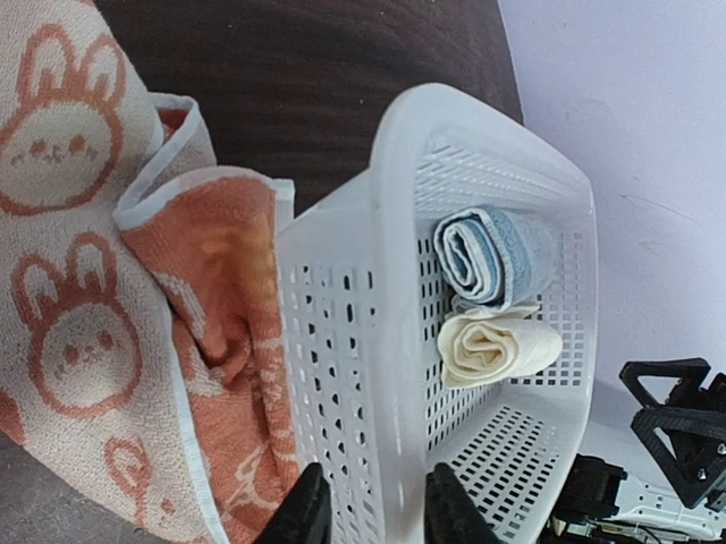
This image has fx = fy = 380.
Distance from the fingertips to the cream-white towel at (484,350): 19.0 cm.
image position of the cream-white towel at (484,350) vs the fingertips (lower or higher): Higher.
